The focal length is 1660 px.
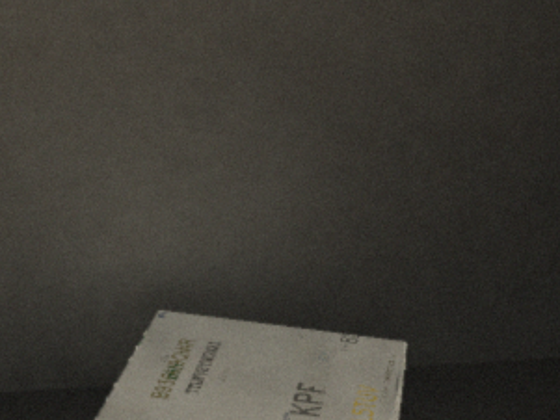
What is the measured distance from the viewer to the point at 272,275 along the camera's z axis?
18.70 inches

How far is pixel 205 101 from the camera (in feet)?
1.479

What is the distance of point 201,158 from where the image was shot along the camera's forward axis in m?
0.456

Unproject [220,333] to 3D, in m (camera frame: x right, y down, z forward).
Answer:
(-0.016, 0.033, 0.442)

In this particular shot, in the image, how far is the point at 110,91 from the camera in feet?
1.449

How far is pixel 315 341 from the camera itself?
44.2cm

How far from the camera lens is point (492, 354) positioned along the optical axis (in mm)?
506

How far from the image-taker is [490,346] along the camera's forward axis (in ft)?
1.658

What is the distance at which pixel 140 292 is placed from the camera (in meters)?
0.464

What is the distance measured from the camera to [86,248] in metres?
0.455
